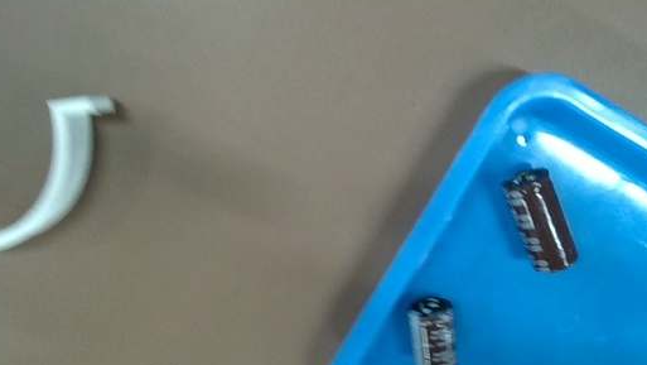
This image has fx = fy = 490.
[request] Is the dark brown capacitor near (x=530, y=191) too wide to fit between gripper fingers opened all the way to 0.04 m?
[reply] No.
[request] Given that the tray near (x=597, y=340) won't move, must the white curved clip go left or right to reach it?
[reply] Right.
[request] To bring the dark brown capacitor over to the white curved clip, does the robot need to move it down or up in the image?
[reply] Up.
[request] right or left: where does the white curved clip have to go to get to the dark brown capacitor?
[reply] Right.
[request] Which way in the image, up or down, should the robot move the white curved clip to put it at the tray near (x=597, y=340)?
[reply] Down.
